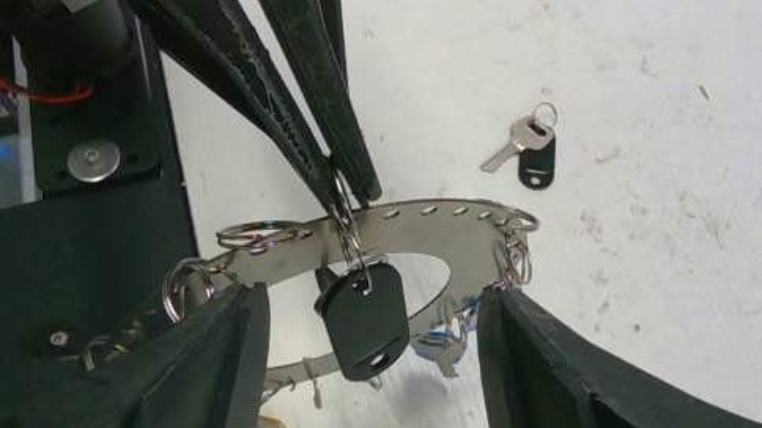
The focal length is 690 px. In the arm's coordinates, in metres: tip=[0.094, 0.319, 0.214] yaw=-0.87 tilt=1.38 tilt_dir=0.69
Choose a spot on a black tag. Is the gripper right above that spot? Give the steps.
Black tag: pixel (364, 317)
Where the gripper would land: (368, 340)
Error right in the picture ≈ -0.001 m
Error up in the picture ≈ 0.005 m
Picture right, in the arm's axes = (cos(yaw), sin(yaw)) = (cos(-0.87), sin(-0.87)) = (0.645, -0.764)
Picture up, in the arm's axes = (-sin(yaw), cos(yaw)) = (0.764, 0.645)
Move = error right × picture right + error up × picture up = -0.001 × (0.645, -0.764) + 0.005 × (0.764, 0.645) = (0.003, 0.004) m
New position = tip + move = (0.094, 0.319) + (0.003, 0.004) = (0.097, 0.323) m
Length of the move = √(0.003² + 0.004²) = 0.005 m
Lined up (within 0.02 m)? 0.005 < 0.02, so yes
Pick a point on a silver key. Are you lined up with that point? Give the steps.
Silver key: pixel (531, 136)
Where the gripper would land: (368, 340)
Error right in the picture ≈ 0.105 m
Error up in the picture ≈ 0.198 m
Picture right, in the arm's axes = (cos(yaw), sin(yaw)) = (cos(-0.87), sin(-0.87)) = (0.645, -0.764)
Picture up, in the arm's axes = (-sin(yaw), cos(yaw)) = (0.764, 0.645)
Move = error right × picture right + error up × picture up = 0.105 × (0.645, -0.764) + 0.198 × (0.764, 0.645) = (0.219, 0.047) m
New position = tip + move = (0.094, 0.319) + (0.219, 0.047) = (0.313, 0.366) m
Length of the move = √(0.219² + 0.047²) = 0.224 m
Lined up (within 0.02 m)? 0.224 ≥ 0.02, so no
